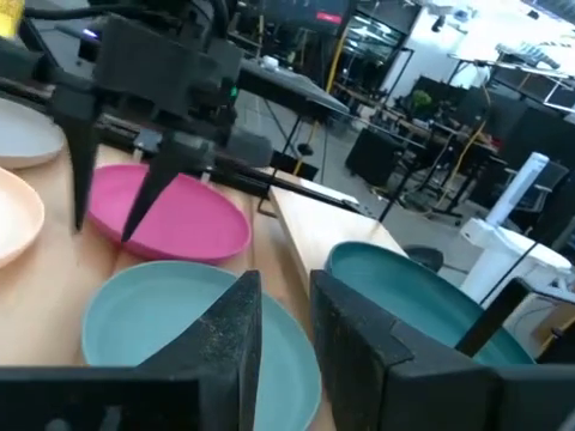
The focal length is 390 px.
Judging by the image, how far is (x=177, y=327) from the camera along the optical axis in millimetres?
314

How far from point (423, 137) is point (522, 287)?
13.062ft

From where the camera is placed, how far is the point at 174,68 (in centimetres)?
18.9

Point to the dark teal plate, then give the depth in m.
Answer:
(412, 287), 0.432 m

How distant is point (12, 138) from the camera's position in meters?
0.457

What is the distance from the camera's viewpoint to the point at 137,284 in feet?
1.097

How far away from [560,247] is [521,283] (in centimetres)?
448.0

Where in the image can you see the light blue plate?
(171, 329)

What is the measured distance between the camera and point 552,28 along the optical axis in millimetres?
4349

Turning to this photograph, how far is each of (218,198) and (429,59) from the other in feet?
15.752

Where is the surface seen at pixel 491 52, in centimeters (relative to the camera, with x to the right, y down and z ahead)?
(228.5, -184.0, 454.3)

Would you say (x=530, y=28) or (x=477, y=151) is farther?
(x=530, y=28)

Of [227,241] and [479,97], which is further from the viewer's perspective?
[479,97]

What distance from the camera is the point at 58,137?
496mm

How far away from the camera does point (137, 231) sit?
1.328 feet

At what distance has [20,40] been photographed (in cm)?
49.2

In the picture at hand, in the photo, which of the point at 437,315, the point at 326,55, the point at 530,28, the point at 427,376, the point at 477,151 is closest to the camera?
the point at 427,376

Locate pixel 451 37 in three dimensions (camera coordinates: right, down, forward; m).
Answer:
(1.858, -2.036, 4.586)

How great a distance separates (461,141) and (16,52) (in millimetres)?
4109
